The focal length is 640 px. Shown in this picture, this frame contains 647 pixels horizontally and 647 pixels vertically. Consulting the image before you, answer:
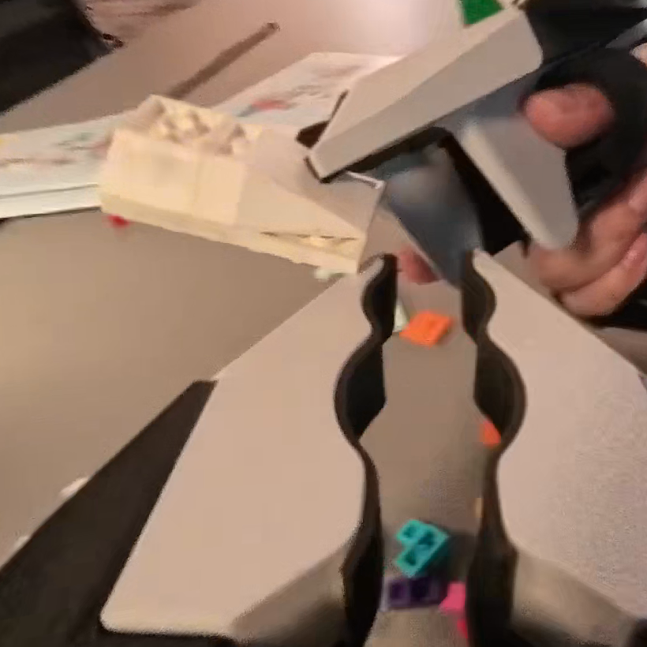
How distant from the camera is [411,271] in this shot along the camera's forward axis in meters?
0.21

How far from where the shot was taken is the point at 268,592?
0.07m

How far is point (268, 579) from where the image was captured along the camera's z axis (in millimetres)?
69

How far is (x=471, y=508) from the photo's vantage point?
0.21 m

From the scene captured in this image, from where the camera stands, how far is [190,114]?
0.14m

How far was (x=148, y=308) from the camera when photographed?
344 millimetres

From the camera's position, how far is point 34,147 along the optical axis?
1.777 feet

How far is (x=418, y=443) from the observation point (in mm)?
231

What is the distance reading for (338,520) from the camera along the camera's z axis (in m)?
0.07
